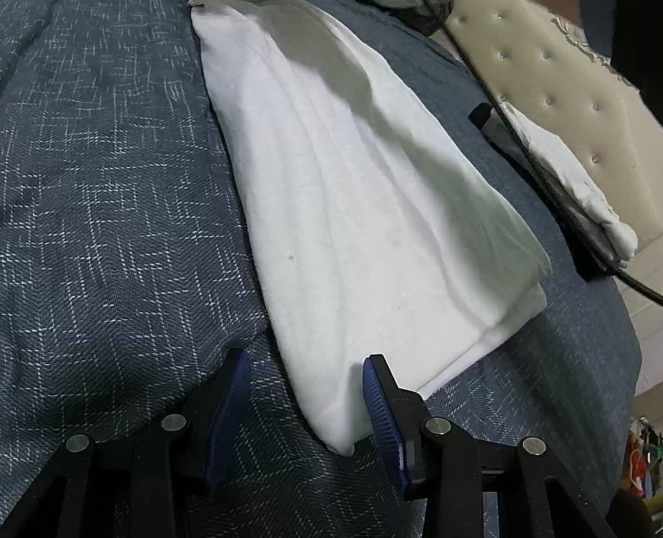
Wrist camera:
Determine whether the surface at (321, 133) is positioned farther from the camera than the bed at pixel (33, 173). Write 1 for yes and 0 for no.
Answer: 1
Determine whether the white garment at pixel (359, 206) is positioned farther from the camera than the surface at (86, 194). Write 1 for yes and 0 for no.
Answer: 1
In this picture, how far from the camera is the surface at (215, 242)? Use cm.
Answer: Its depth is about 12.7 centimeters.
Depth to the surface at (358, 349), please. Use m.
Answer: It's roughly 0.133 meters from the lens.
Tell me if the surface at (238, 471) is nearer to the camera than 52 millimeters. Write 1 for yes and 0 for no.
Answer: 0
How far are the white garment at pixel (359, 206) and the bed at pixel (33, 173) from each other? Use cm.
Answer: ~15.6 centimeters
